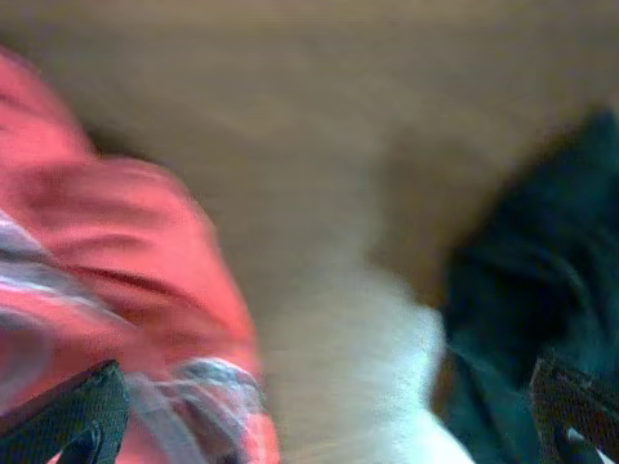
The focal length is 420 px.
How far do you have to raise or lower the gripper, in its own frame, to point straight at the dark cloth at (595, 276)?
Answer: Down 0.056 m.
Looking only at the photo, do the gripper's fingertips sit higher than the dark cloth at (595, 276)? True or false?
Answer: False.
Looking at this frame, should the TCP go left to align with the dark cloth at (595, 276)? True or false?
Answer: False.
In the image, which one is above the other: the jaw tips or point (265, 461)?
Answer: The jaw tips.
